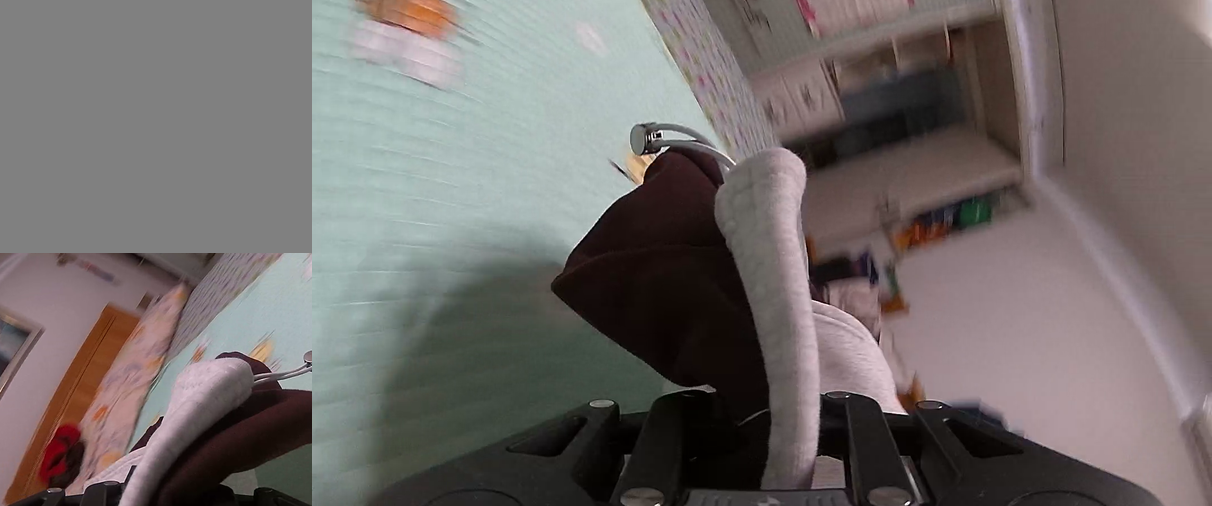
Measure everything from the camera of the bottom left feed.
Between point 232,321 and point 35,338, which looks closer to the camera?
point 232,321

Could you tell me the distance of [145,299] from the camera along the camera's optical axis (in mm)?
2542

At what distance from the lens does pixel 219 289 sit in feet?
3.450

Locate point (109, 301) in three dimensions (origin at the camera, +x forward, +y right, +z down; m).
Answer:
(2.372, -0.439, -0.753)

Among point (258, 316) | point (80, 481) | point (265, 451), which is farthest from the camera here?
point (80, 481)

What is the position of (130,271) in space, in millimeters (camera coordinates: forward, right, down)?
(2616, -275, -1166)

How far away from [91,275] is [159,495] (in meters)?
2.670

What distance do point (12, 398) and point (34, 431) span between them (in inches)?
14.50

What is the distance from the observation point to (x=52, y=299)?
2.184 meters

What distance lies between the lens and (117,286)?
8.128 feet

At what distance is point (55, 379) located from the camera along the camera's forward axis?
1924 millimetres

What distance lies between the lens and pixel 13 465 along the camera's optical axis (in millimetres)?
1576

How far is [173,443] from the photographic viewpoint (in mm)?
81

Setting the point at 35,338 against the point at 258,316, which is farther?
the point at 35,338

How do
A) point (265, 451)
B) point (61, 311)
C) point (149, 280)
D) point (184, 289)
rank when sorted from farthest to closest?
1. point (149, 280)
2. point (61, 311)
3. point (184, 289)
4. point (265, 451)

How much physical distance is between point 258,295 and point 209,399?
0.646 m

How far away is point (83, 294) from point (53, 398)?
43.45 inches

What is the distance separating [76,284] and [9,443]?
157.3 cm

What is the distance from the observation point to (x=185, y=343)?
114.8 cm

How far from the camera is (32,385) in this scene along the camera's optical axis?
184.8cm

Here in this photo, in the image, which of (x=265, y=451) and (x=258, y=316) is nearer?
(x=265, y=451)

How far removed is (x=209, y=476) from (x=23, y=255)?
9.711 ft

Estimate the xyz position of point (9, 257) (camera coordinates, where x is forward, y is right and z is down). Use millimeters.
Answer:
(2222, -1530, -1342)
